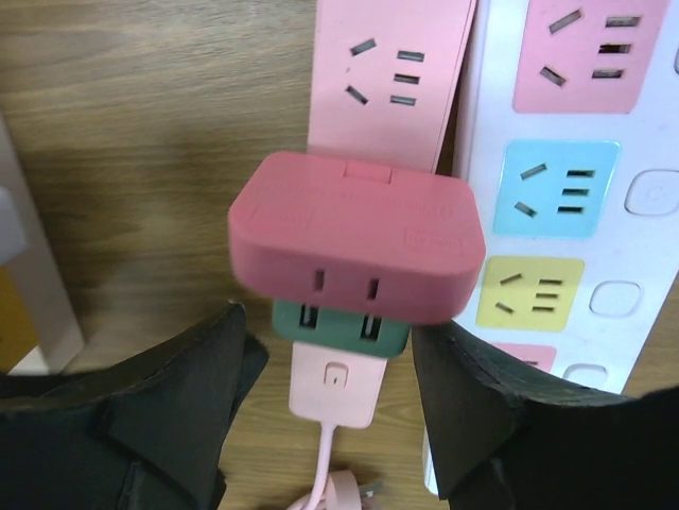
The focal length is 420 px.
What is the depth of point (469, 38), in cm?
12.0
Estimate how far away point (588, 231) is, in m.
0.14
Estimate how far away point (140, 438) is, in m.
0.07
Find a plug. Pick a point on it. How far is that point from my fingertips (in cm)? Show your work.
Where the fingertips would meet: at (326, 312), depth: about 14.9 cm
Plug: at (343, 329), depth: about 11.9 cm
Ahead = object depth - fingertip depth = 11.9 - 14.9 = -3.0 cm
Right of the fingertips: about 0.6 cm
Down from the fingertips: about 0.1 cm
Total distance = sqrt(ahead^2 + right^2 + down^2) = sqrt((-3.0)^2 + 0.6^2 + 0.1^2) = 3.1 cm
